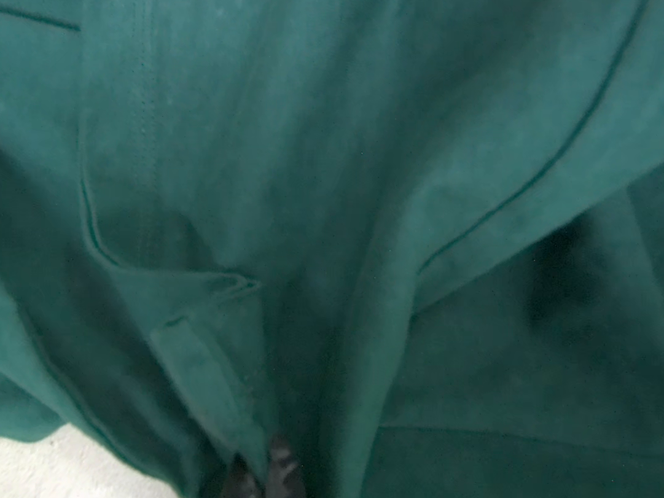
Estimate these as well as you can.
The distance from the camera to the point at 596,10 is 9 cm.
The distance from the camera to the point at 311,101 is 12 cm.
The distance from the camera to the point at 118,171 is 11 cm.
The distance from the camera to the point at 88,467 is 12 cm.
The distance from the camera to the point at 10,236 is 11 cm.
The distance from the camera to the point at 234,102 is 12 cm.
